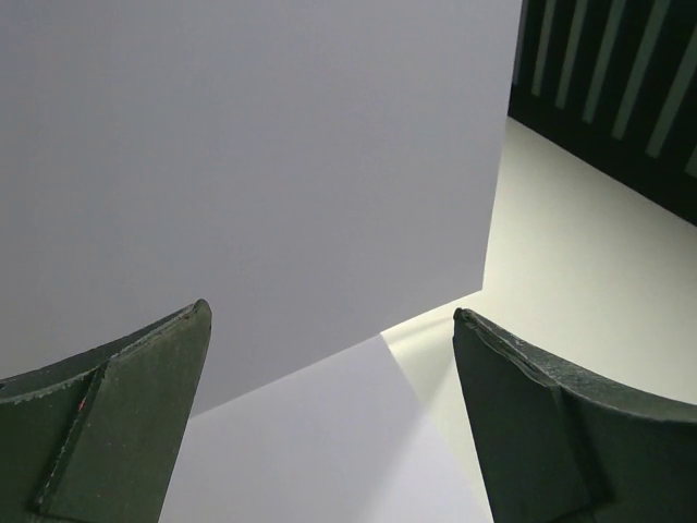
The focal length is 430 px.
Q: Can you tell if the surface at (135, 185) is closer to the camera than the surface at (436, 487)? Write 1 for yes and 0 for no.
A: 1
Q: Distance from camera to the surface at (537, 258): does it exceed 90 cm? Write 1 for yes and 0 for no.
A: 1
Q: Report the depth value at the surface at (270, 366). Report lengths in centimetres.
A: 109.1 cm
